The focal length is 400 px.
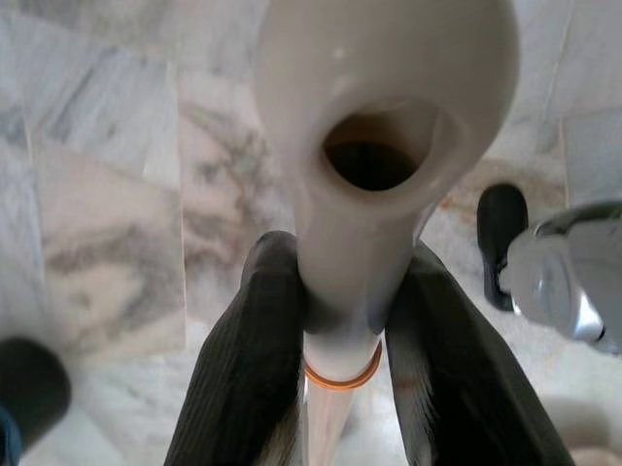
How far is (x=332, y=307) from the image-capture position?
7.7 centimetres

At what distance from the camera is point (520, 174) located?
23.10 inches

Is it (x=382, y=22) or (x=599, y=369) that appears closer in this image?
(x=382, y=22)

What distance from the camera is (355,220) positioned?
2.37 inches

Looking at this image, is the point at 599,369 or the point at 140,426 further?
the point at 140,426

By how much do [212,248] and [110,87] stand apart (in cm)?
33.4

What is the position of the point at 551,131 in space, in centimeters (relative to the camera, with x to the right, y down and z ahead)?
(34.5, -14.5, 57.1)

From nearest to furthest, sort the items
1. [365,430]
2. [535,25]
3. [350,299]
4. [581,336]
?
[350,299], [581,336], [535,25], [365,430]

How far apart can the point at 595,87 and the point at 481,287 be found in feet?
1.07

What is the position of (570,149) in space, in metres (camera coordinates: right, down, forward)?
(0.371, -0.118, 0.570)

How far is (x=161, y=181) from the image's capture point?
70.2 cm

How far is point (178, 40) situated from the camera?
64.8 centimetres

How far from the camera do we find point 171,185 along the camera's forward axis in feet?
2.29

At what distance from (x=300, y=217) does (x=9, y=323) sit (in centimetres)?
106.4

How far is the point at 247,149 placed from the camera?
65.7 cm

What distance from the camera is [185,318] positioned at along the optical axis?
750 mm

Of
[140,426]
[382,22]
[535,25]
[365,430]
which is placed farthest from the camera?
[140,426]

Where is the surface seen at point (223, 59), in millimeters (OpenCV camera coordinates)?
(-148, -279, 638)

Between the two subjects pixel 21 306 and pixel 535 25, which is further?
pixel 21 306

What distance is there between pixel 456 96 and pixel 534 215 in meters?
0.61

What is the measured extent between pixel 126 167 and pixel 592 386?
863 mm

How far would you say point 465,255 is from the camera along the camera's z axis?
622 mm

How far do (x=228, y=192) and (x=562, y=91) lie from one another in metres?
0.53
